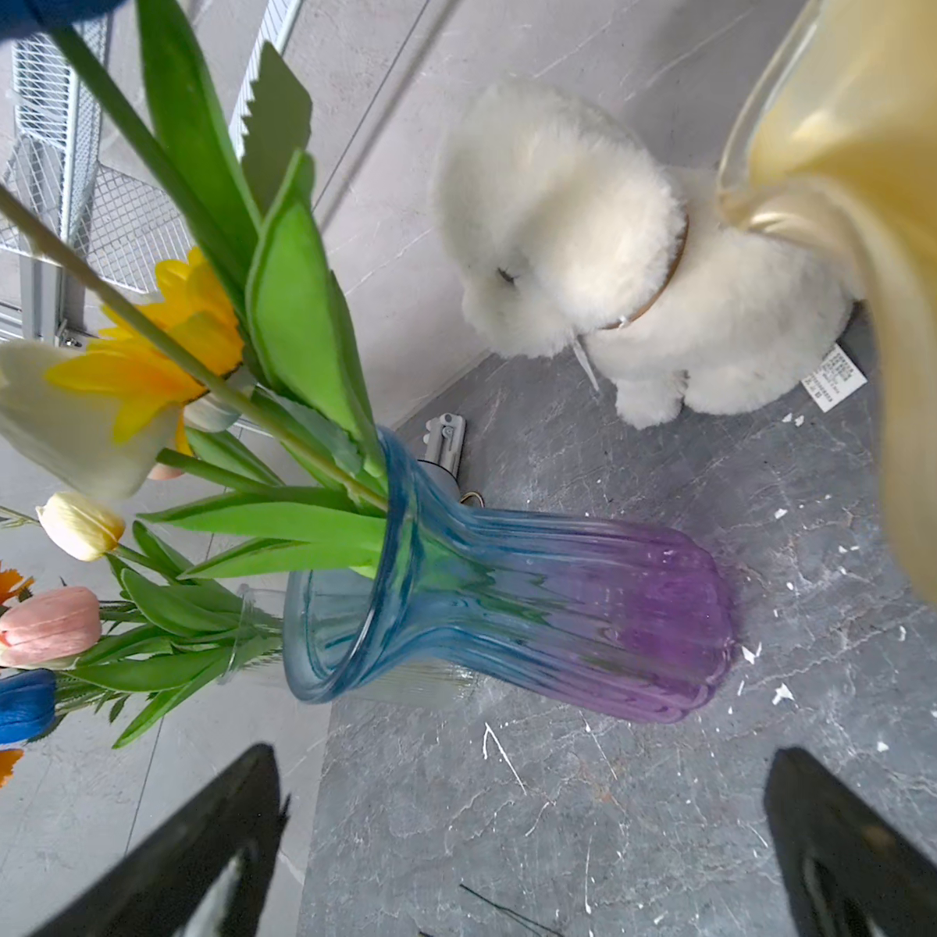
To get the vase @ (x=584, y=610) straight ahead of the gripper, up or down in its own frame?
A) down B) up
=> A)
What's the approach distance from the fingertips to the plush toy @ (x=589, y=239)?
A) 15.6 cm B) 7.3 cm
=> A)
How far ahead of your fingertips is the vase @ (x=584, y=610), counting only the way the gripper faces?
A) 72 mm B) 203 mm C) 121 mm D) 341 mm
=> C)
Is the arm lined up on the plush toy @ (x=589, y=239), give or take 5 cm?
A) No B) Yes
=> A)
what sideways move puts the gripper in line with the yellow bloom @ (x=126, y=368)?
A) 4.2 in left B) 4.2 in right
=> A)
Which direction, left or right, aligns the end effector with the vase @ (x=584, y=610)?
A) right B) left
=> A)
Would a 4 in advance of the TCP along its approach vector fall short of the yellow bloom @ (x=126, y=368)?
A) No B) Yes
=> A)
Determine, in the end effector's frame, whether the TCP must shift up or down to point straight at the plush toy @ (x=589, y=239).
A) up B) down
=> A)
